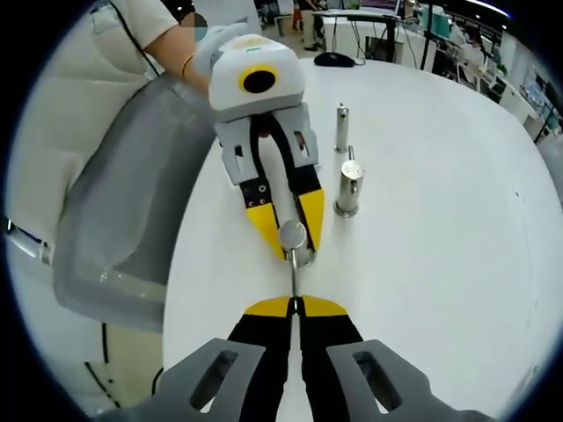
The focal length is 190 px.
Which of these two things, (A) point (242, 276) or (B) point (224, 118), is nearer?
(B) point (224, 118)

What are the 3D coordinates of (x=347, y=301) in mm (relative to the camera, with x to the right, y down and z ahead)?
(52, 80, 153)

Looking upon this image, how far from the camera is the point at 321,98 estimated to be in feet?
0.958

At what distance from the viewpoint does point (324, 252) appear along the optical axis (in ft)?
0.579

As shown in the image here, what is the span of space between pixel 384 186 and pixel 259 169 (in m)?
0.144

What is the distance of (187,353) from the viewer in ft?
0.471

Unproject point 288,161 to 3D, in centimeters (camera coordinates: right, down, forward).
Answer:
(-0.2, -4.5, 15.2)

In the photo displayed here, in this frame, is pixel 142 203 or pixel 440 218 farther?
pixel 142 203

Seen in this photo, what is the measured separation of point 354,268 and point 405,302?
0.065 m

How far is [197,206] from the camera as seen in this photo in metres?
0.225

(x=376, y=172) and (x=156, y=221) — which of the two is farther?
(x=156, y=221)

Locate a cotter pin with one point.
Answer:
[294, 273]

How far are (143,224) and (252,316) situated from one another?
246 millimetres

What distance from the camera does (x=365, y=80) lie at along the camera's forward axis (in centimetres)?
31.7

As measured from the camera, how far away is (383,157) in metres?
0.215

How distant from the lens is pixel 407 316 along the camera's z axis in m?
0.134

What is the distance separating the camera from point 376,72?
1.108 ft

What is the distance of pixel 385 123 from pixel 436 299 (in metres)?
0.257
